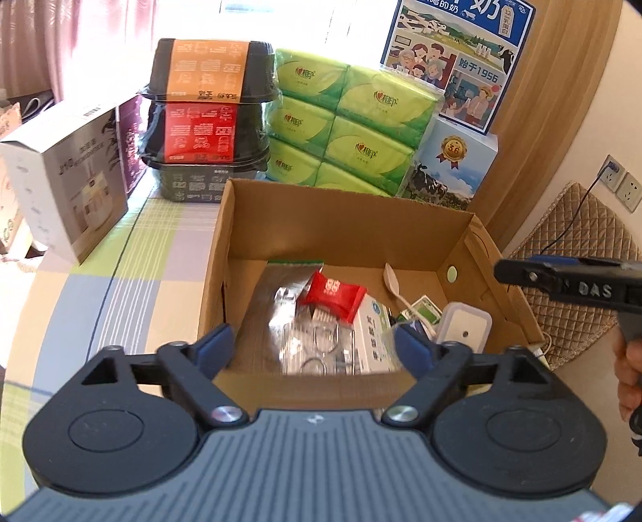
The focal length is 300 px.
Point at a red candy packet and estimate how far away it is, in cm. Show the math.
Position in the image: (342, 298)
Endpoints: (309, 287), (359, 306)
Size in the image = sqrt((359 - 309)^2 + (306 - 287)^2) = 53 px
Actual size ≈ 5.6 cm
Distance = focal length * actual size / size in the image = 300 * 5.6 / 53 = 31.7 cm
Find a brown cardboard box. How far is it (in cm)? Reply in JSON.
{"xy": [357, 233], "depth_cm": 38.6}
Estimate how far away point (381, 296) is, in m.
0.41
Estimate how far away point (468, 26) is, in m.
0.33
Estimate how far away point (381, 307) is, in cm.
36.0
